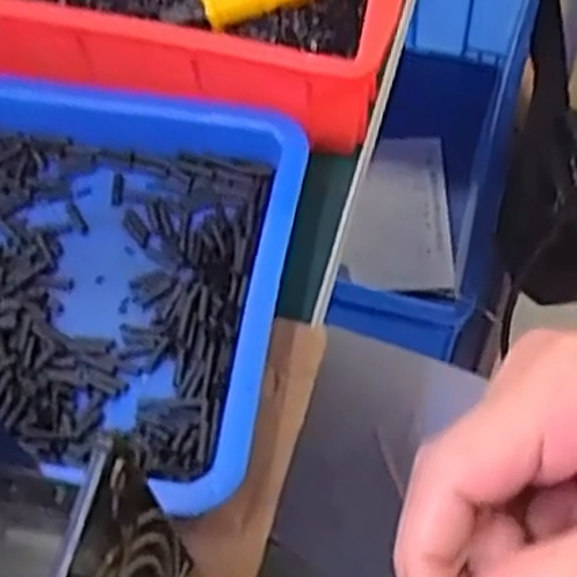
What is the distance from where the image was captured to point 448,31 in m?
1.27

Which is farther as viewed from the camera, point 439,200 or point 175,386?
point 439,200

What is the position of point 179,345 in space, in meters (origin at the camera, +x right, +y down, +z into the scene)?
(-0.041, 0.022, 0.367)

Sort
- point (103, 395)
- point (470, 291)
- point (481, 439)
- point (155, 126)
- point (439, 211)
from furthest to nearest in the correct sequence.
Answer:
point (439, 211) > point (470, 291) > point (155, 126) > point (103, 395) > point (481, 439)

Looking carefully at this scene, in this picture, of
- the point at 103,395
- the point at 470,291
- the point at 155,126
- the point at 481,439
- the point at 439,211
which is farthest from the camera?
the point at 439,211

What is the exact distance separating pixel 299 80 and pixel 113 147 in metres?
0.09

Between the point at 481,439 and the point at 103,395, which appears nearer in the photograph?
the point at 481,439

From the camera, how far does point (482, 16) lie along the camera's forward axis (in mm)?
1257

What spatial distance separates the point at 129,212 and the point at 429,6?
94.7 cm

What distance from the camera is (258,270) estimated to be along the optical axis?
0.39 m

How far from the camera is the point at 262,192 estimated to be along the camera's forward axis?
0.40 metres

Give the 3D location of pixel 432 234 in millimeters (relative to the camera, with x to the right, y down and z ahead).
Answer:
(183, -68, 1210)

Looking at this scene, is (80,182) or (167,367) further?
(80,182)

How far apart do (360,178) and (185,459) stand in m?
0.87

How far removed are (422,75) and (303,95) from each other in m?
0.96

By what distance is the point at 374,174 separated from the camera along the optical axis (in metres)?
1.19

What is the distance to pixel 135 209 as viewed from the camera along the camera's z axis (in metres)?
0.40

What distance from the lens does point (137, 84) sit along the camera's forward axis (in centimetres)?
40.6

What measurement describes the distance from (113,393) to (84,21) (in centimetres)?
14.3

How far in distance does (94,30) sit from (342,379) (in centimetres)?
26.0

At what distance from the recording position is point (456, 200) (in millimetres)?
1255

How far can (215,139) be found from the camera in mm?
407

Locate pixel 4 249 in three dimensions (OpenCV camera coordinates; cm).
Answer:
(-11.3, -1.5, 39.3)
